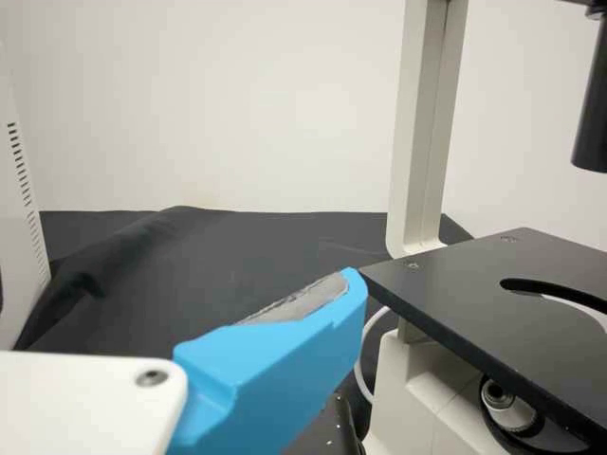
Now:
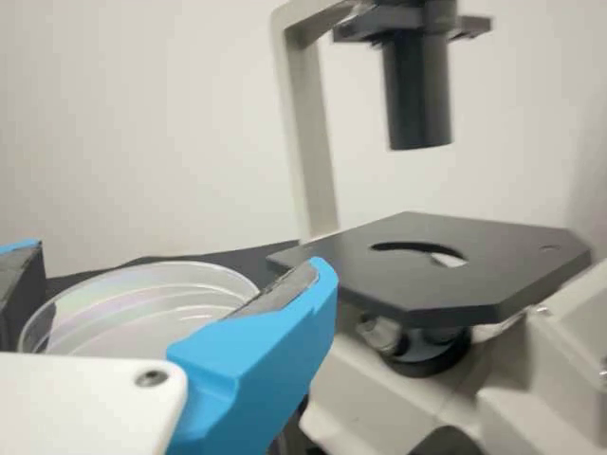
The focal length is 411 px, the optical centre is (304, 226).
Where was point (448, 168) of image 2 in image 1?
[525, 160]
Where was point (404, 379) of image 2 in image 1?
out of view
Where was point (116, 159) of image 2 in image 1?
[163, 97]
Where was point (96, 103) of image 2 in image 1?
[149, 31]
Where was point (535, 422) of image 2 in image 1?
out of view
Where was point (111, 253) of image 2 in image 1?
[146, 196]
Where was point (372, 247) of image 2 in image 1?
[501, 283]
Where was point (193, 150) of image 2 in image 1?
[247, 99]
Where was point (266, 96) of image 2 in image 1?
[336, 49]
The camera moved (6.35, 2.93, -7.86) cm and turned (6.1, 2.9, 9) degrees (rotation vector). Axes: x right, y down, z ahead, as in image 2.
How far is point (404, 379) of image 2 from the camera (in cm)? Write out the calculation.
Same point in image 1: out of view, so can't triangulate
Depth ≈ 31.1 cm
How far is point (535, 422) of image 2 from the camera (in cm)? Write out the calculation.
Same point in image 1: out of view, so can't triangulate
Depth ≈ 23.2 cm
